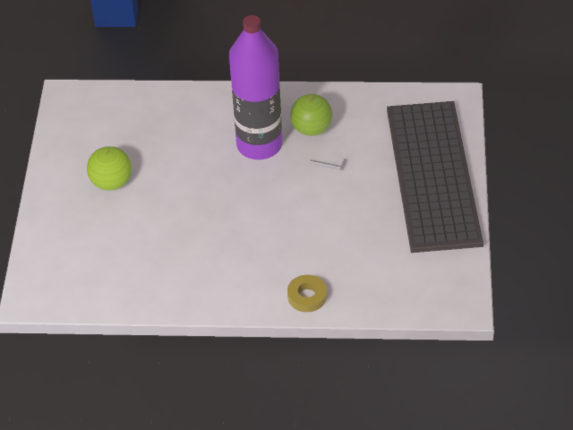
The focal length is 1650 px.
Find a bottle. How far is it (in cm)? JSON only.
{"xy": [256, 92], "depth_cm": 296.9}
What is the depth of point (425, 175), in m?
3.042
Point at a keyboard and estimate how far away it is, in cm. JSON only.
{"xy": [433, 177], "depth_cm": 303.8}
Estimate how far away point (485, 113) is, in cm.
421.7
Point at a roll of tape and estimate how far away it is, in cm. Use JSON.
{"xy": [303, 285], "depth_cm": 288.8}
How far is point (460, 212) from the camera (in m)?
2.980
